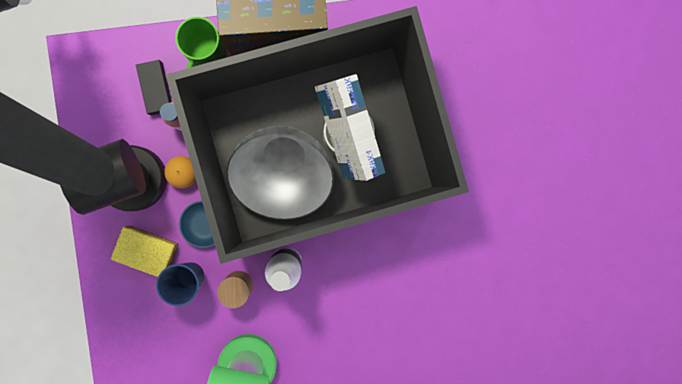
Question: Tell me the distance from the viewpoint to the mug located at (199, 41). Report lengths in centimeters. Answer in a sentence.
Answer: It's about 111.9 cm away.

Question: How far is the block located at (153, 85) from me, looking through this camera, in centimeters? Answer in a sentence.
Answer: I'd say 109.1 cm.

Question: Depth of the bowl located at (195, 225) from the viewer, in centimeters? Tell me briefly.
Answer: Approximately 112.1 cm.

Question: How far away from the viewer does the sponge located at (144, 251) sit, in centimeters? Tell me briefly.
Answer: Around 108.5 cm.

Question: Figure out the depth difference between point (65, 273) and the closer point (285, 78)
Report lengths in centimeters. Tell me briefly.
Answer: 91.4 cm farther.

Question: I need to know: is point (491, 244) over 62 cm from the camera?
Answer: Yes

